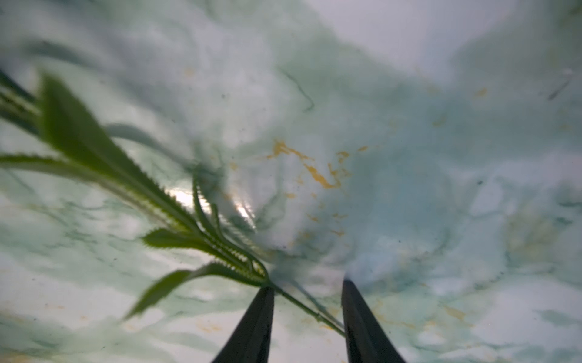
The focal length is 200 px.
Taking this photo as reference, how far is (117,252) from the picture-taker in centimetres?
9.2

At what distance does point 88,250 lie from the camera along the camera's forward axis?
3.61 inches

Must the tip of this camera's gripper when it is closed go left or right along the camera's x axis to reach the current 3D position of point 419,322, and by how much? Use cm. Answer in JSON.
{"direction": "right", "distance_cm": 6.0}

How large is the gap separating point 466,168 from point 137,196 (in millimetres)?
125

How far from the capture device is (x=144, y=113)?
6.9 cm

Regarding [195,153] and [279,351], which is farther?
[279,351]

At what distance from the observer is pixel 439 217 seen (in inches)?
3.22

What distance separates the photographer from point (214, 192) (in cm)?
7.9

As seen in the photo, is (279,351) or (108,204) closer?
(108,204)

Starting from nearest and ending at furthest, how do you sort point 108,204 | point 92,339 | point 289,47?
point 289,47
point 108,204
point 92,339

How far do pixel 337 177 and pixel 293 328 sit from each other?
8.4 centimetres

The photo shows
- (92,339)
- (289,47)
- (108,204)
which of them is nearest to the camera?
(289,47)

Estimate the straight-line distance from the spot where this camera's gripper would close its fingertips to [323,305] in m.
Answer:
0.015

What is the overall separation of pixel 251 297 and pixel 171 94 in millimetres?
89

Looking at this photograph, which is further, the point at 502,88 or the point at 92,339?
the point at 92,339

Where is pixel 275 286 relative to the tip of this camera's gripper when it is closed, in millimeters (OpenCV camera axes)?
(-14, -2, 2)

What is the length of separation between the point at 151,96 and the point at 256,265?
0.074 meters

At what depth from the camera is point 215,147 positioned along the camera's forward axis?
73 millimetres

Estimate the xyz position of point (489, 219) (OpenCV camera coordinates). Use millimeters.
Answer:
(75, 16, 82)

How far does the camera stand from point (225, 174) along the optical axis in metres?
0.077

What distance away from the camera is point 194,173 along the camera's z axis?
0.077 meters

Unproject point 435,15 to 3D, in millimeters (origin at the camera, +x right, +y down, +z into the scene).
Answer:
(38, -43, 58)

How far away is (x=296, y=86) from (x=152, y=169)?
6.1cm

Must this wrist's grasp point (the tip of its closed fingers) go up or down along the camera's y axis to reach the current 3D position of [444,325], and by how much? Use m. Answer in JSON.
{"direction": "down", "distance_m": 0.021}

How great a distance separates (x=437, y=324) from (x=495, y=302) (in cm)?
2.9

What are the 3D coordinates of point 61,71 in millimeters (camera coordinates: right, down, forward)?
(-77, -31, 65)

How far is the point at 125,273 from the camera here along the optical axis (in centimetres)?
9.6
